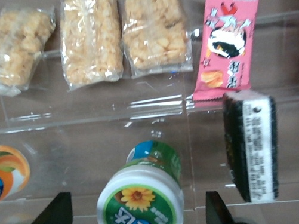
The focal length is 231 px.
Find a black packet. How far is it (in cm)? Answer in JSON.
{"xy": [250, 144], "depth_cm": 15.3}
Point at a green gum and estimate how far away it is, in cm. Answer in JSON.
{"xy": [141, 205], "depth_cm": 13.8}
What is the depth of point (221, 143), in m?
0.29
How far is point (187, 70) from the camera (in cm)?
23.7
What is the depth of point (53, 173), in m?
0.33
